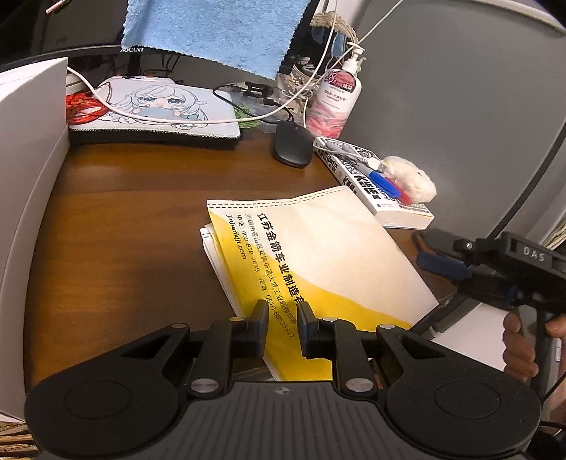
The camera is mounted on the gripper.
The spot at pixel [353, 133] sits 20 inches from the camera.
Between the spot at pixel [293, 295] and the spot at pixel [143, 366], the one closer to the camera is the spot at pixel [143, 366].
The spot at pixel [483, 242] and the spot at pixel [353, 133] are 16 inches apart.
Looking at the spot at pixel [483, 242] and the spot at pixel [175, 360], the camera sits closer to the spot at pixel [175, 360].
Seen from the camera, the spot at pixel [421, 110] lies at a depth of 14 inches.
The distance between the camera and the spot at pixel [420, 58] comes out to 13 inches.
